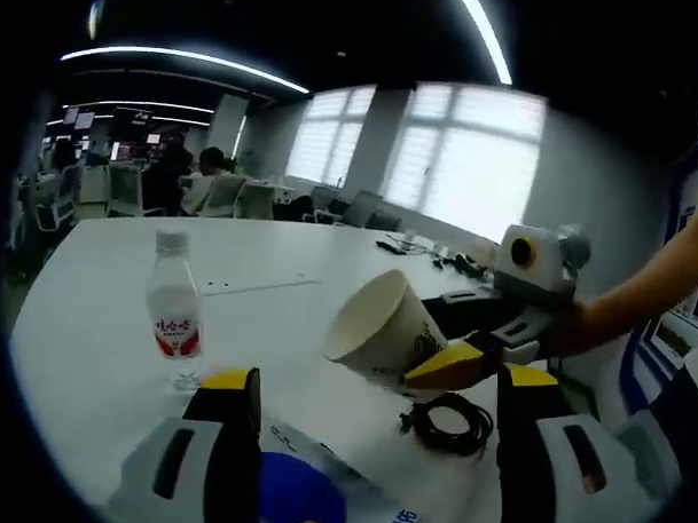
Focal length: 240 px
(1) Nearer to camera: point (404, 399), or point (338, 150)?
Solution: point (404, 399)
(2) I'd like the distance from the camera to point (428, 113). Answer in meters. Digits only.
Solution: 2.48
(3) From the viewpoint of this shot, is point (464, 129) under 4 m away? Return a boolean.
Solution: true
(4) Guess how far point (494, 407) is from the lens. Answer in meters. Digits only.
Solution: 0.28
